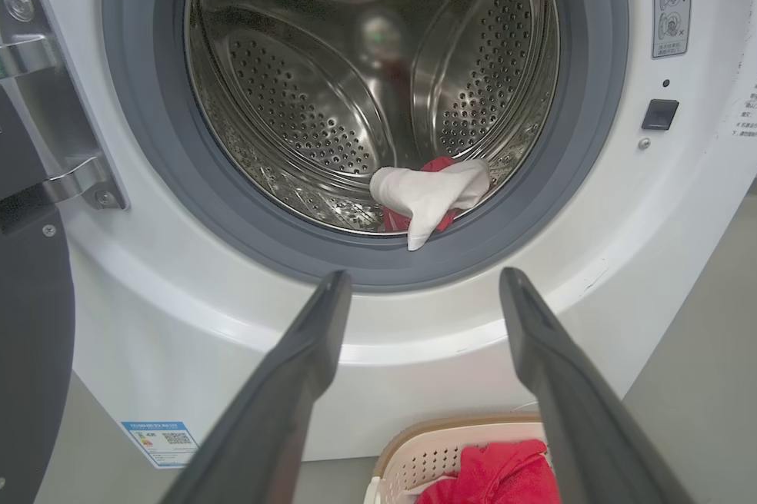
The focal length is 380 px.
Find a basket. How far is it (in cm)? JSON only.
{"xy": [421, 452], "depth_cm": 42.4}
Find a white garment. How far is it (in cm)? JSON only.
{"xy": [418, 193], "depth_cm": 38.8}
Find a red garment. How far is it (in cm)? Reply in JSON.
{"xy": [504, 475], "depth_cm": 39.8}
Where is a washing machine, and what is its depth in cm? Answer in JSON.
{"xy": [220, 213], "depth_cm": 28.8}
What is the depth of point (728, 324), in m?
0.729
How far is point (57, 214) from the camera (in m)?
0.225
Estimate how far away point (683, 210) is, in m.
0.306
